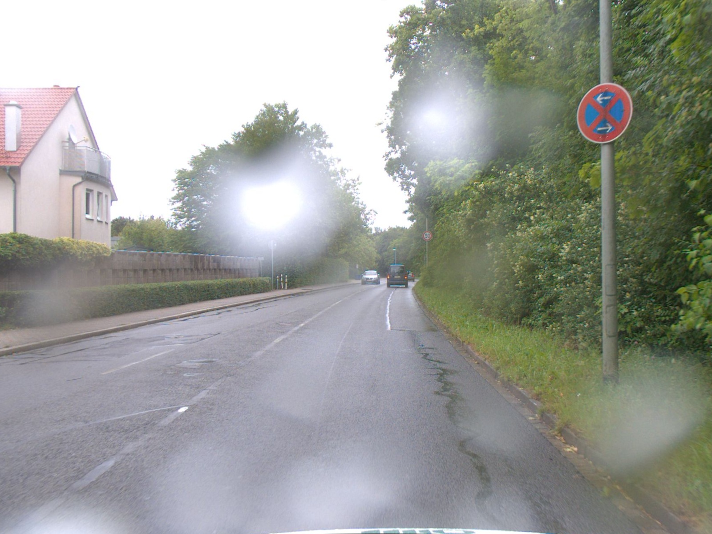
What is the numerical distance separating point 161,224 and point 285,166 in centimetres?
1937

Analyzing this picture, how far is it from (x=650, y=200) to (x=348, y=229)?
68.9 meters

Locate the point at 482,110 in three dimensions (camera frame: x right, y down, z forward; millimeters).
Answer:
(4156, -4910, 23430)

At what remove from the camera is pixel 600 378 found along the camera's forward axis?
746 cm

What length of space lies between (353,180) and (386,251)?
3403 cm

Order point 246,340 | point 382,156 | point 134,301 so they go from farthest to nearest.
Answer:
1. point 382,156
2. point 134,301
3. point 246,340

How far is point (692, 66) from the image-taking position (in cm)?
717

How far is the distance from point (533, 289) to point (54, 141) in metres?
26.8

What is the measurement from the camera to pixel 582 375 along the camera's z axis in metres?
7.82

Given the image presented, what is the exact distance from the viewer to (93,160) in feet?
126

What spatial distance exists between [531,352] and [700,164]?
11.3 ft

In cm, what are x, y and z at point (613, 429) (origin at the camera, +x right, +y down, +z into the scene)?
(212, 128, 586)

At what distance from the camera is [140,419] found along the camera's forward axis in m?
7.07

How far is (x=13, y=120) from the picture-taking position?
30983mm

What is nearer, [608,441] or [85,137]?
[608,441]

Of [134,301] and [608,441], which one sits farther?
[134,301]

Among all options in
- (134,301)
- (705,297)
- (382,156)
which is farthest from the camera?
(382,156)

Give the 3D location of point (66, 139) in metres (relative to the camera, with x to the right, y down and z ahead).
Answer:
(-13.90, -5.82, 34.96)

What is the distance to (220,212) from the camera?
57.4 meters

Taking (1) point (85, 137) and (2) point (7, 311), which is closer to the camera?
(2) point (7, 311)

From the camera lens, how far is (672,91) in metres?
6.89

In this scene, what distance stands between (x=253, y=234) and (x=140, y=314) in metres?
32.0

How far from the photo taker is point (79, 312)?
20.9 metres
